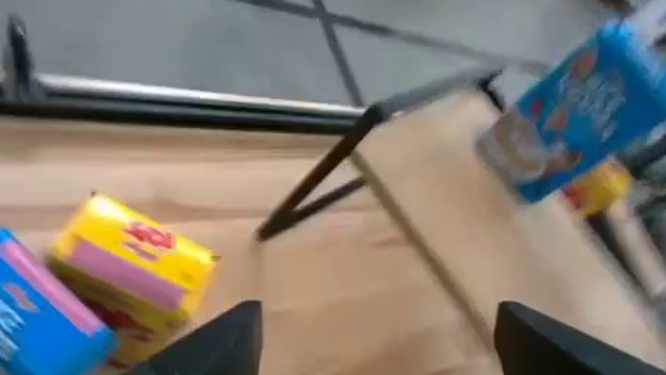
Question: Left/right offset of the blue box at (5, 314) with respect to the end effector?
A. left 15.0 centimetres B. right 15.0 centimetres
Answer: A.

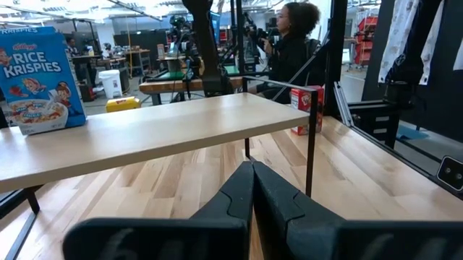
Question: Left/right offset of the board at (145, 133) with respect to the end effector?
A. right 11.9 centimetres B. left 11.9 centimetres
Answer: B.

